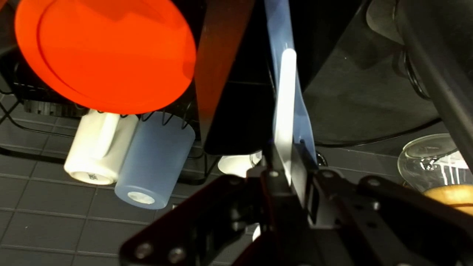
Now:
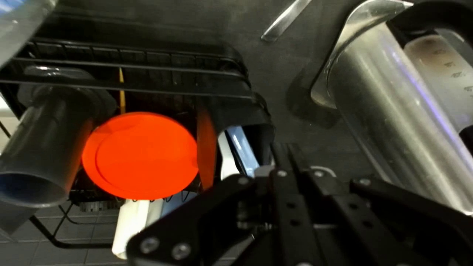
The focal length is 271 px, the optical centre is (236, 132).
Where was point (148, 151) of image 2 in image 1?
[122, 41]
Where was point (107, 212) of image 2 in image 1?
[67, 123]
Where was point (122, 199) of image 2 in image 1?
[84, 107]
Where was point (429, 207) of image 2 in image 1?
on the gripper
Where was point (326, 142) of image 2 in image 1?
[353, 87]
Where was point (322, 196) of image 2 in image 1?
on the gripper
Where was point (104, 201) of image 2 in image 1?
[57, 104]
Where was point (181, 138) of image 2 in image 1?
[174, 31]
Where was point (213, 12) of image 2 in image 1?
out of view
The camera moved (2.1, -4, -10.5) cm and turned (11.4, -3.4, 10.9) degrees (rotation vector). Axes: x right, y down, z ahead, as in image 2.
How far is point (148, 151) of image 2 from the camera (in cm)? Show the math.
Same point in image 1: (122, 41)
Lens distortion: small
Without the rotation = (122, 41) rotated by (-11.4, 3.4, -10.9) degrees = (135, 119)
Parallax in y = 119 - 151 = -32 px
Pixels from centre = 119 - 132 = -13 px
Depth = (focal length · move down - pixels from centre · move ahead) / parallax = (271 · (-4) - (-13) · (-10.5)) / (-32) = (-1084 - 136.5) / (-32) = -1220.5 / (-32) = 38.1 cm
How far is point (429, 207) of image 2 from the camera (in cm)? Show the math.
Same point in image 1: it moves with the camera, so can't triangulate
Depth ≈ 10.3 cm
